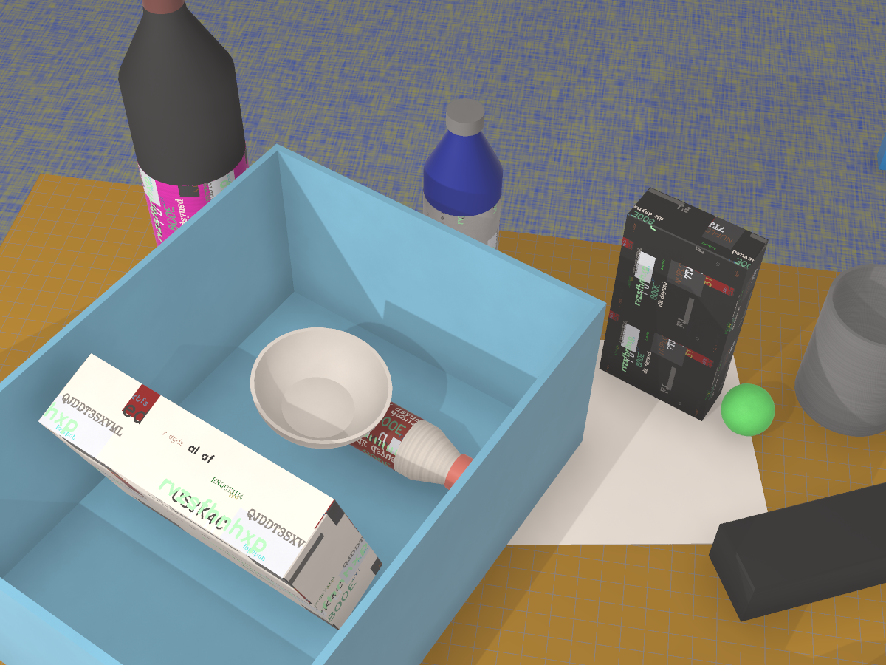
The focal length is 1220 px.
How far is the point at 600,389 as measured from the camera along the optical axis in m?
1.031

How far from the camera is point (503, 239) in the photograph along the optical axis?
1145 mm

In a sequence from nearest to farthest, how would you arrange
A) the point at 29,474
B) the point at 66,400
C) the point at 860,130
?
the point at 66,400 < the point at 29,474 < the point at 860,130

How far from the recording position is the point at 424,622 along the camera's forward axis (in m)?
0.830

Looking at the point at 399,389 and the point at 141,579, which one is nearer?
the point at 141,579

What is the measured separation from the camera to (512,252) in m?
1.135

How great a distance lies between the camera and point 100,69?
8.310 feet

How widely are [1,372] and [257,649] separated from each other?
351mm

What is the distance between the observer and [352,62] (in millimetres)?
2561

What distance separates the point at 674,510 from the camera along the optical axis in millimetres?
955

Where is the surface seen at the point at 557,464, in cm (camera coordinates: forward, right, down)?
(95.9, 9.0, 10.4)

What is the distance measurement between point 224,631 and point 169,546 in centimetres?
8.6

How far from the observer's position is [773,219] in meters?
2.275

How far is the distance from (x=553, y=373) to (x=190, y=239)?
29.7cm

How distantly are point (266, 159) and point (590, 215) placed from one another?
4.534 ft

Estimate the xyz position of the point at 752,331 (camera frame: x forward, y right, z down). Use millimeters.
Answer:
(1076, 274, -1)
